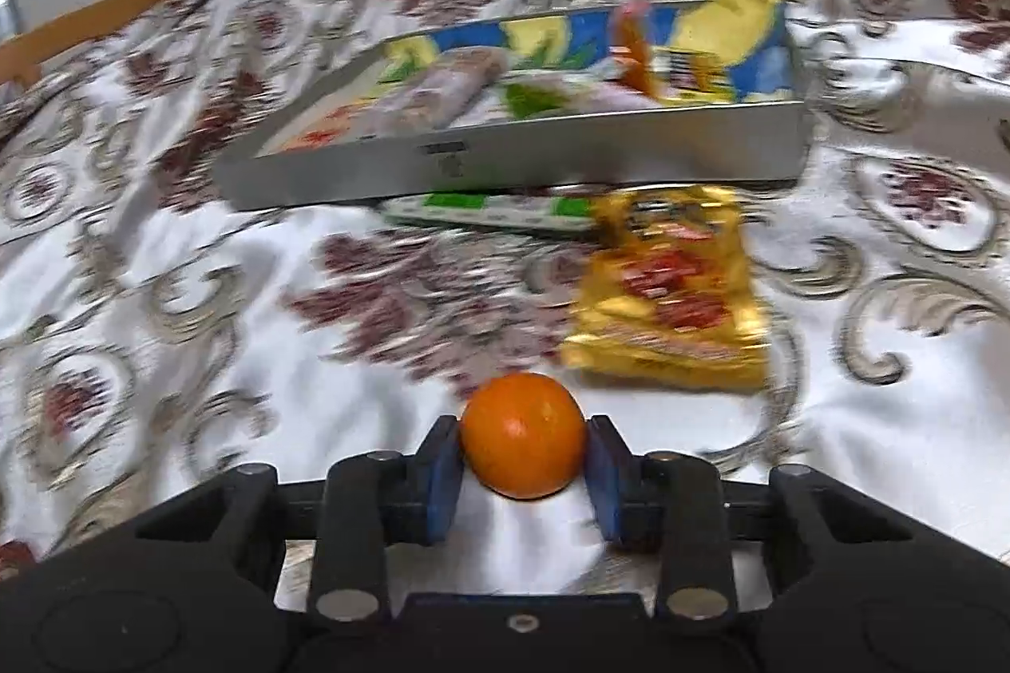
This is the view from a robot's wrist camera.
Which is shorter in length in real life, the gold wrapper at (665, 306) or the small orange at (523, 436)? -> The small orange.
To drag the small orange at (523, 436) across to the gold wrapper at (665, 306), does it go up or down in the image? -> Up.
Right or left? Which way must the gold wrapper at (665, 306) be moved for it to appear horizontally centred in the photo? -> Left.
If the gripper picked up the gold wrapper at (665, 306), would it bring it closer to the camera or farther from the camera to place it at the small orange at (523, 436)? -> Closer.
